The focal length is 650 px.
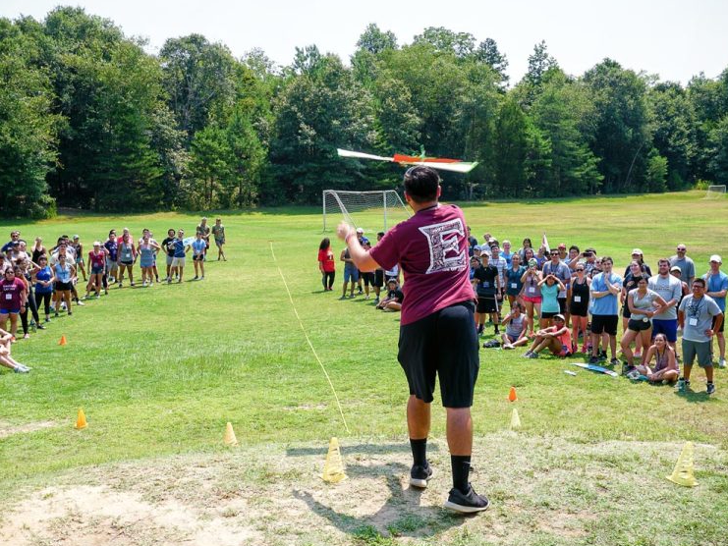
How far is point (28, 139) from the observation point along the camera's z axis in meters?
57.9

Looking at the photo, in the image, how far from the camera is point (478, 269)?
16.4 metres

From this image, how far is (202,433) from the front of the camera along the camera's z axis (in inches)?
352

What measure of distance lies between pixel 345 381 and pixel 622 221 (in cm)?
4202

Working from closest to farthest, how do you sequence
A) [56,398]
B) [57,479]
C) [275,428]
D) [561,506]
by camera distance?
[561,506] → [57,479] → [275,428] → [56,398]

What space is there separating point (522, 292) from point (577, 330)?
7.07 ft

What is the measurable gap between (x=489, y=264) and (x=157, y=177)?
5817cm

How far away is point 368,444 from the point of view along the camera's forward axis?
6534mm

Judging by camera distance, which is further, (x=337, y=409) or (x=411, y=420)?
(x=337, y=409)

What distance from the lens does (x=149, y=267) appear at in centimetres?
2561

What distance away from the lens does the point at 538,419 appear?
9.22 meters

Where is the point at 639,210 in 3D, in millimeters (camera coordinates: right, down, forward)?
(25144, -5731, 59697)

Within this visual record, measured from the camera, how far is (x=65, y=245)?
68.1ft

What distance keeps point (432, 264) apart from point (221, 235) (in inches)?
1095

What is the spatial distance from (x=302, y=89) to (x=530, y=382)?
67416 mm

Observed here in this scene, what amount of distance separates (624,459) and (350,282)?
1908 centimetres

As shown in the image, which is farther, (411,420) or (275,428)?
(275,428)

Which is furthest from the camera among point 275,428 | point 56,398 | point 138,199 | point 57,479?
point 138,199

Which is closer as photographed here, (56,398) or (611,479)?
(611,479)

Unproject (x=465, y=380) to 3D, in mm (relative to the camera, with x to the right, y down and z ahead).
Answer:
(759, 808, 4900)

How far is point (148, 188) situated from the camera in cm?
6753

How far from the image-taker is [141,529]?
4615 mm

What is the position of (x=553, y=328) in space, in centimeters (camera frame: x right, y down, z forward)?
(421, 123, 1450)
